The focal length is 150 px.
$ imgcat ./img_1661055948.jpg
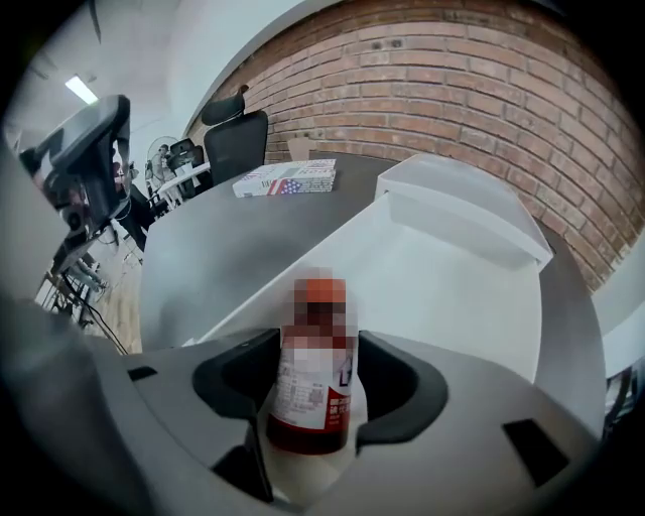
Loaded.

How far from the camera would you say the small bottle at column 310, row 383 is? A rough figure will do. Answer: Its depth is about 70mm.
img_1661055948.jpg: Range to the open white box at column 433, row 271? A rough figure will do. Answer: 137mm from the camera.
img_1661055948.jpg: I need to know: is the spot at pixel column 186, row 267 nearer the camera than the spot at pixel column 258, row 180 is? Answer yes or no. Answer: yes
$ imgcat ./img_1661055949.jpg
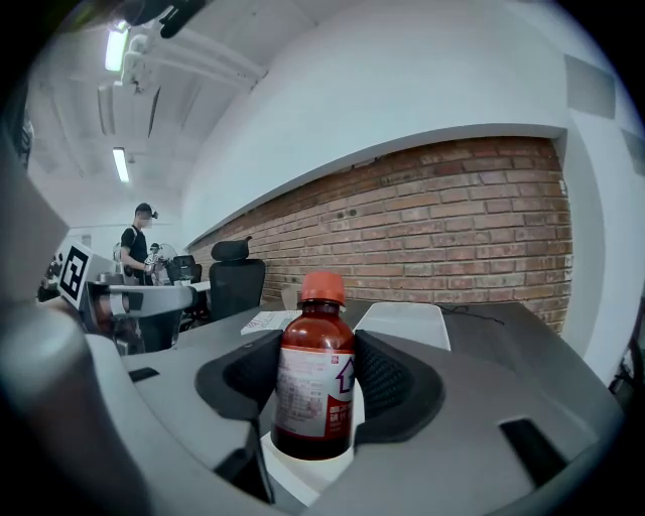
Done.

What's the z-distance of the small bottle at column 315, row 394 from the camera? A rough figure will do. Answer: Estimated at 68mm.
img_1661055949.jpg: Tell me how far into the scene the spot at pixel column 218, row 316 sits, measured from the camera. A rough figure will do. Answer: Estimated at 927mm.
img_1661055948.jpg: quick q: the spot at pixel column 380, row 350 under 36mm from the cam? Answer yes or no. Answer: no
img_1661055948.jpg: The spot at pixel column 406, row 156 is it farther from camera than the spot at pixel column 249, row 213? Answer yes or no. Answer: yes
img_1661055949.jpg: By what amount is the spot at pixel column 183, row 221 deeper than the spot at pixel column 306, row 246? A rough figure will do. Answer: Just about 1972mm.
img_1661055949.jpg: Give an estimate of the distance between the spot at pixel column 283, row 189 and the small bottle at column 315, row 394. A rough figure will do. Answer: Roughly 1003mm in a straight line.
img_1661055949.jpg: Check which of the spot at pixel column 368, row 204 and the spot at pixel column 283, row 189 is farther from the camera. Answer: The farther one is the spot at pixel column 283, row 189.
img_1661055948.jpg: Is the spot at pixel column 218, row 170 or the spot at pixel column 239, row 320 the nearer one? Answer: The spot at pixel column 239, row 320, I think.
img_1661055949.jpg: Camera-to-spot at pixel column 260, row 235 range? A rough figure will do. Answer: The camera is 1225mm from the spot at pixel column 260, row 235.
